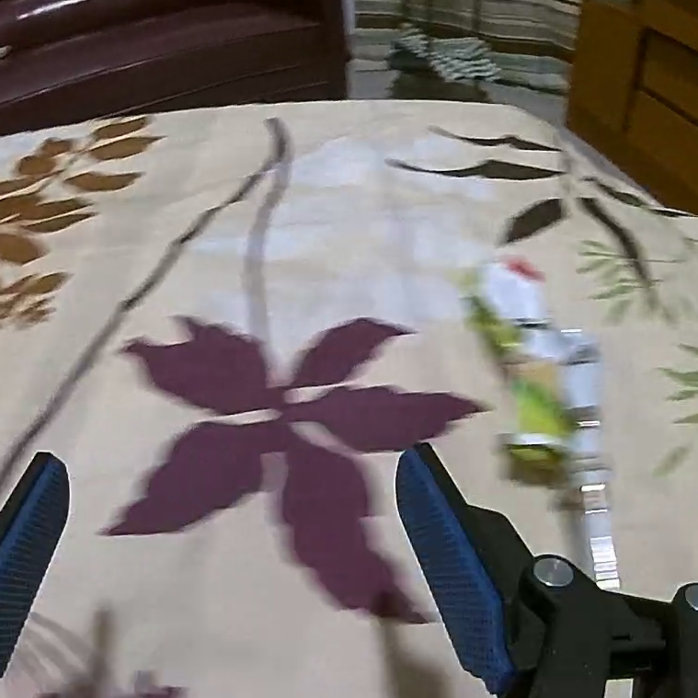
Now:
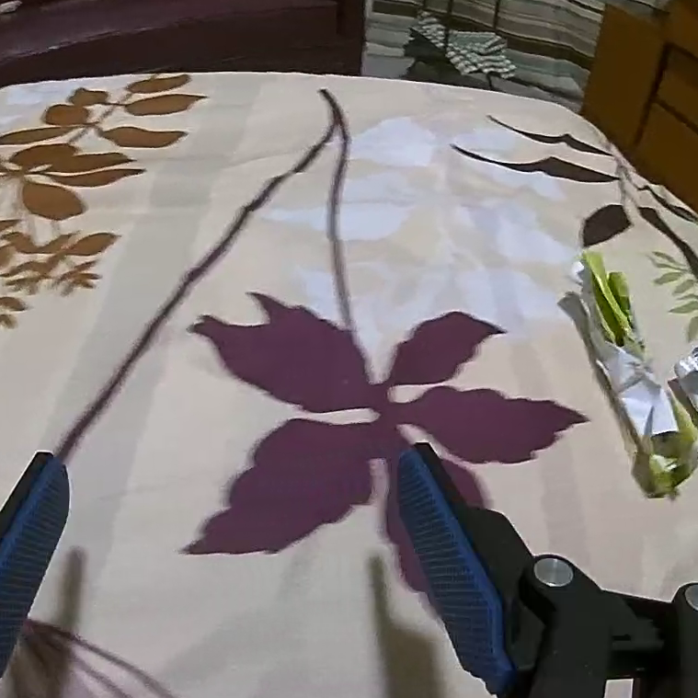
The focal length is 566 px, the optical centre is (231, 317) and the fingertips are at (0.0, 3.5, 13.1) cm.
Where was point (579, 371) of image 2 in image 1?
[480, 363]
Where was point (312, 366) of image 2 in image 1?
[224, 375]
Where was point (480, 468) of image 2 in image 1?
[371, 457]
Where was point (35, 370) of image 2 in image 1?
out of view
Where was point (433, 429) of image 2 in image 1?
[330, 424]
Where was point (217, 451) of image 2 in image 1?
[136, 451]
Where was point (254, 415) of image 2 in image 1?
[171, 420]
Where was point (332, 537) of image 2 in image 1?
[225, 520]
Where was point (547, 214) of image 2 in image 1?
[472, 217]
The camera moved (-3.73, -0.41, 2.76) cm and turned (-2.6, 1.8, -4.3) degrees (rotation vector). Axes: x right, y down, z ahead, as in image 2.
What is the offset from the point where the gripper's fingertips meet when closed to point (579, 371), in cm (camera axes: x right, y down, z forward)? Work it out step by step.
Match in image 1: (480, 363)
Lens distortion: too large to triangulate
Estimated depth ≈ 17.6 cm
Right of the camera ≈ 12.6 cm
Down from the camera ≈ 1.9 cm
From the fingertips = (right, down, depth) - fingertips = (12.6, 1.9, 17.6) - (0.0, 3.5, 13.1) = (12.6, -1.6, 4.5) cm
Between the fingers? no
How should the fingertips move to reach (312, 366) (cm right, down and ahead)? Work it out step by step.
Match in image 1: (224, 375)
Lens distortion: small
Corrected for the turn = (224, 375) rotated by (2.6, -1.8, 4.3) degrees = (203, 348)
Disparity in x = 203 - 312 = -109 px
Pixels from centre = 203 - 231 = -28 px
Depth = (focal length × move right - pixels from centre × move ahead) / disparity = (566 × (-3.73) - (-28) × 2.76) / (-109) = (-2111.18 - (-77.28)) / (-109) = -2033.9 / (-109) = 18.7 cm
Right of the camera = (x - centre x) × depth / focal length = (312 - 231) × 18.7 / 566 = 2.7 cm
Down from the camera = (y - centre y) × depth / focal length = (366 - 317) × 18.7 / 566 = 1.6 cm
From the fingertips = (right, down, depth) - fingertips = (2.7, 1.6, 18.7) - (0.0, 3.5, 13.1) = (2.7, -1.9, 5.6) cm
Between the fingers? no
